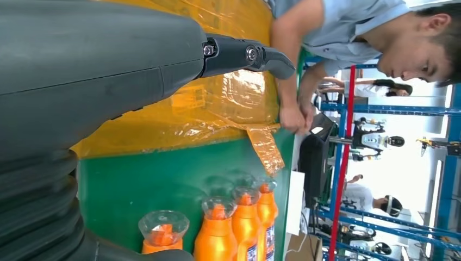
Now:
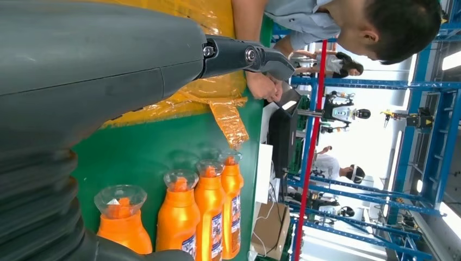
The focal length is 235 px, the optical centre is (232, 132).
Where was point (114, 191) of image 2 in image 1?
[157, 216]
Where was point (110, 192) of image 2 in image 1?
[153, 217]
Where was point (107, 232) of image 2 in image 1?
hidden
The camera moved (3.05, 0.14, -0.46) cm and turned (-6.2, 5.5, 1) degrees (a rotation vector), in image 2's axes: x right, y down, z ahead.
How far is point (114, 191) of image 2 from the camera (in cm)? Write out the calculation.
Match in image 1: (157, 216)
Lens distortion: small
Corrected for the turn = (157, 216) rotated by (6.2, -5.5, -1) degrees = (136, 192)
Parallax in x = 136 - 114 = 22 px
Pixels from centre = 136 - 232 = -96 px
Depth = (focal length · move right - pixels from centre · move ahead) / parallax = (235 · 3.05 - (-96) · (-0.46)) / 22 = (716.75 - 44.16) / 22 = 672.59 / 22 = 30.6 cm
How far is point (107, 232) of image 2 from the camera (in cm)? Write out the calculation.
Match in image 1: hidden, so can't triangulate
Depth ≈ 28.8 cm
